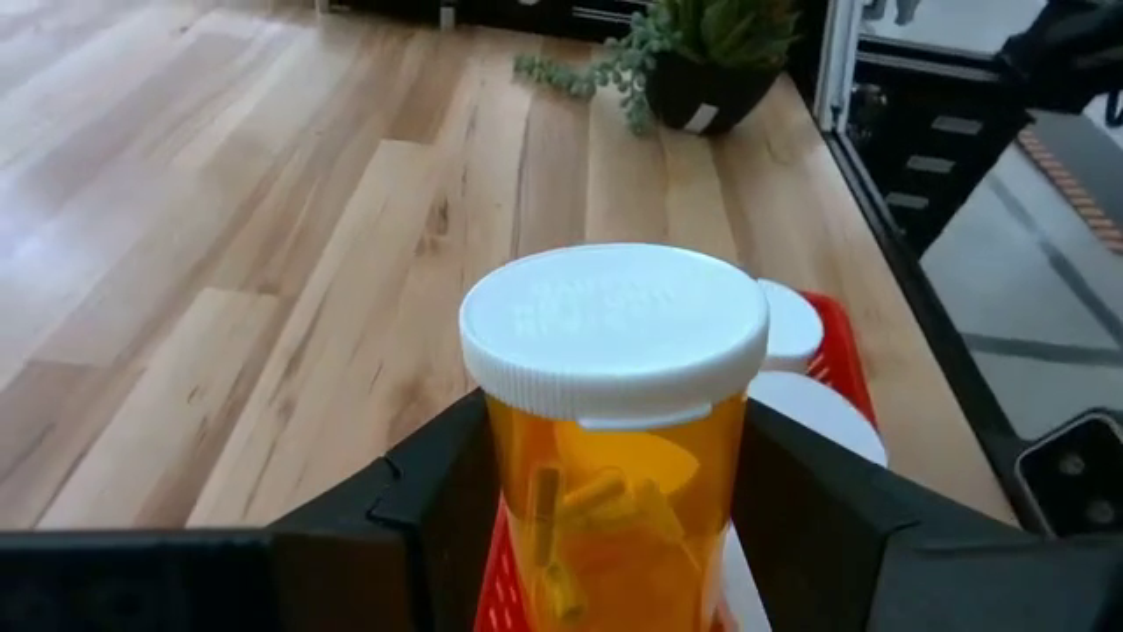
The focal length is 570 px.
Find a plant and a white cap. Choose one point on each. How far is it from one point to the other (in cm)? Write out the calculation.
Plant: pixel (734, 34), depth ≈ 34.9 cm
White cap: pixel (615, 330), depth ≈ 7.9 cm
Gap across the image ≈ 20.3 cm
Depth gap = 34.9 - 7.9 = 27.0 cm
Straight-line distance = √(gap across the image² + depth gap²) = √(20.3² + 27.0²) = 33.8 cm
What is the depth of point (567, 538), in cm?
8.3
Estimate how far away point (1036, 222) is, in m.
2.133
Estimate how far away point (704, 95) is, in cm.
39.0
